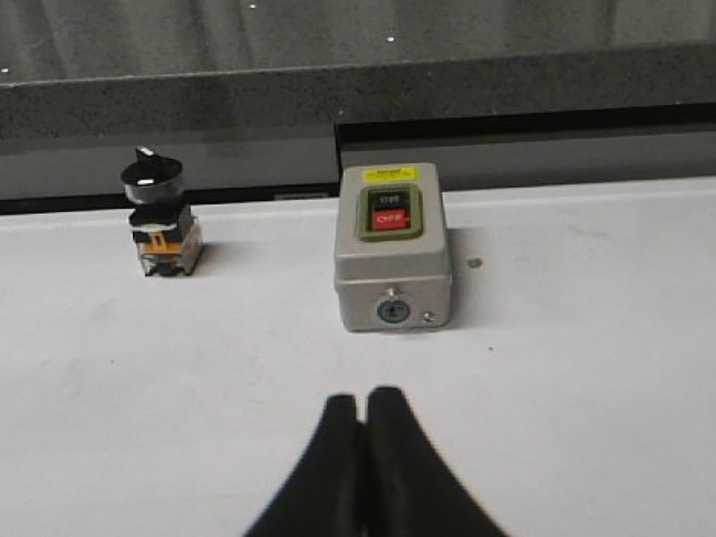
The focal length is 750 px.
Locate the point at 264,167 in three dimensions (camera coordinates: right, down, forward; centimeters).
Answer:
(-6.5, -7.1, 52.2)

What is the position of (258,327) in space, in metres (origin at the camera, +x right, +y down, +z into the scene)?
(-0.054, 0.032, 0.407)

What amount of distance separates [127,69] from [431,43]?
0.199 metres

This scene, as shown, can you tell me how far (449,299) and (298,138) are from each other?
7.20 inches

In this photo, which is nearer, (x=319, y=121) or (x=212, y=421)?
(x=212, y=421)

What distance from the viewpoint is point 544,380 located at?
355 mm

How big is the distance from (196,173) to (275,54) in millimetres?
100

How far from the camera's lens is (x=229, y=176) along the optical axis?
20.75 inches

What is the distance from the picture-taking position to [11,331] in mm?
421

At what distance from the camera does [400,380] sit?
36.3 centimetres

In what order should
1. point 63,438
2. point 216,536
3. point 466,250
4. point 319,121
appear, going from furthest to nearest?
point 319,121, point 466,250, point 63,438, point 216,536

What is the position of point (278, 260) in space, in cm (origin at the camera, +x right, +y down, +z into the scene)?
(-4.9, -0.5, 46.2)

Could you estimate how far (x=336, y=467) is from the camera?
0.291 ft

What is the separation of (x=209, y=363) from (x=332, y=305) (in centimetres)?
7.5

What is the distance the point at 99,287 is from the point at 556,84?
11.94 inches

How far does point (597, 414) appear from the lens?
1.100 ft

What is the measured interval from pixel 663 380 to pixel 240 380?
0.655 ft

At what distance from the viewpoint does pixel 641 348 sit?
0.368 m

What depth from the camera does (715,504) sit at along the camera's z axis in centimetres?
29.2

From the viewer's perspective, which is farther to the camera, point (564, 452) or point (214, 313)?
point (214, 313)

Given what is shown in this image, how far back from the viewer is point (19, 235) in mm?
512

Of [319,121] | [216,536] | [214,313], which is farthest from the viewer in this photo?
[319,121]

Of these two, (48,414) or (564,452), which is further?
(48,414)
